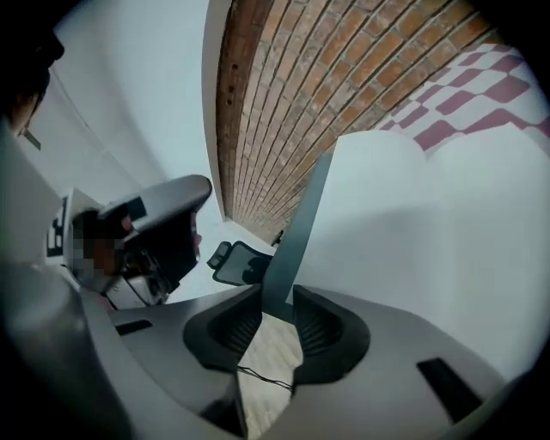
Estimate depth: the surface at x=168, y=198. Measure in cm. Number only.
8.7
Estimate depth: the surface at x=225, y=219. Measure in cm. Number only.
261.9
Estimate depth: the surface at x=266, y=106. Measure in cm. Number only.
47.2
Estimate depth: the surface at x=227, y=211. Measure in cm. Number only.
227.1
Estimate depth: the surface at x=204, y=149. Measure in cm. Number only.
74.7
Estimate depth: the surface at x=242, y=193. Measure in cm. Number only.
133.2
